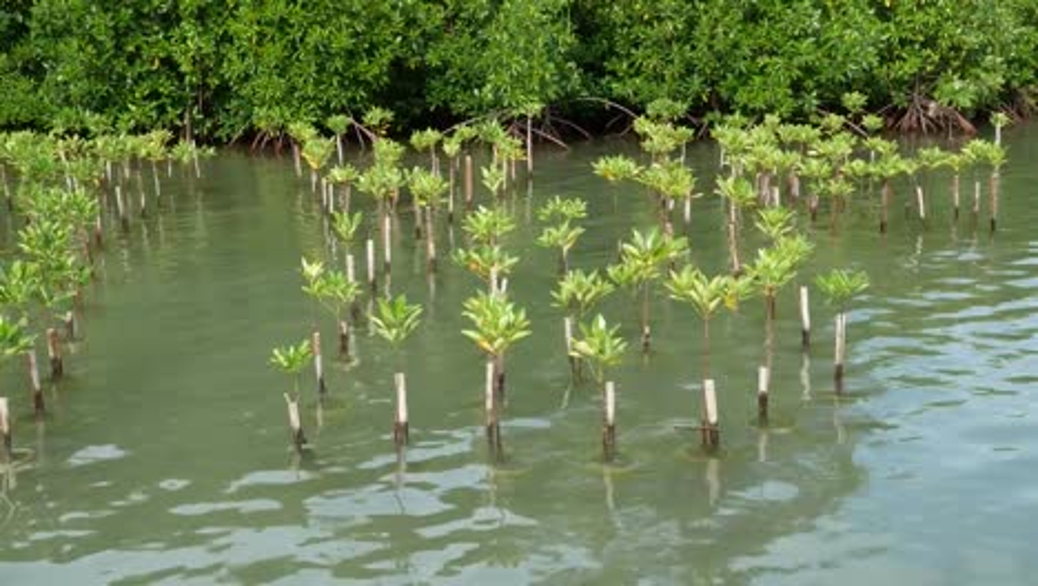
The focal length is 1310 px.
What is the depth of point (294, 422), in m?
7.303
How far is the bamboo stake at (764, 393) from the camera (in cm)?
757.4
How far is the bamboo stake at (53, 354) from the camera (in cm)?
874.2
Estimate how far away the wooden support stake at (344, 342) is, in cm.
914.1
